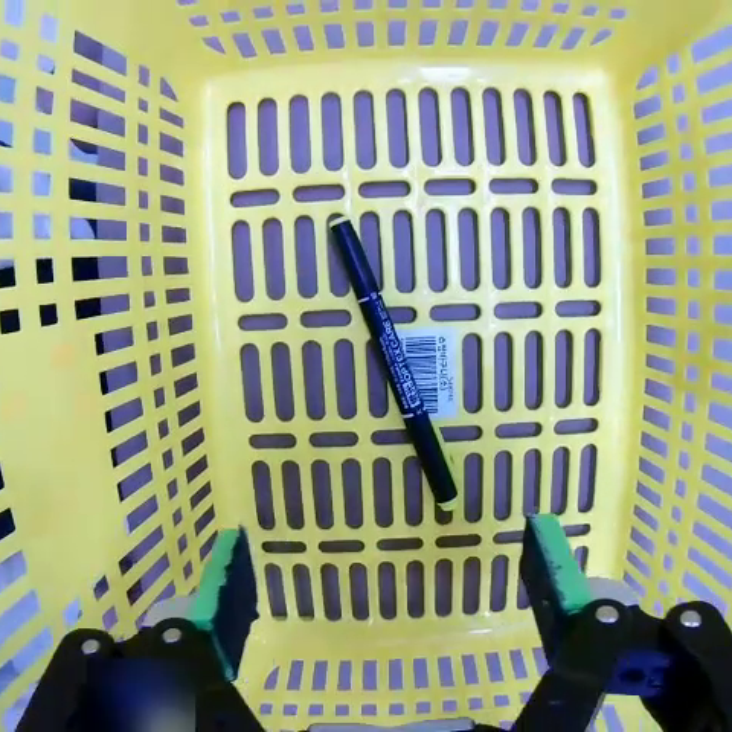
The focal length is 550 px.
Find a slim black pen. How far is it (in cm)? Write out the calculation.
Pixel: (394, 359)
Edge pixels: (337, 216), (451, 504)
Apparent size = √((451 - 337)² + (504 - 216)²) = 310 px
Physical size ≈ 13.3 cm
Distance from the camera = focal length · physical size / apparent size = 550 · 13.3 / 310 = 23.6 cm
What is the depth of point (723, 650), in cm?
7.4
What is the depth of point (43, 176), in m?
0.125
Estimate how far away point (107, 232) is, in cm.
15.8
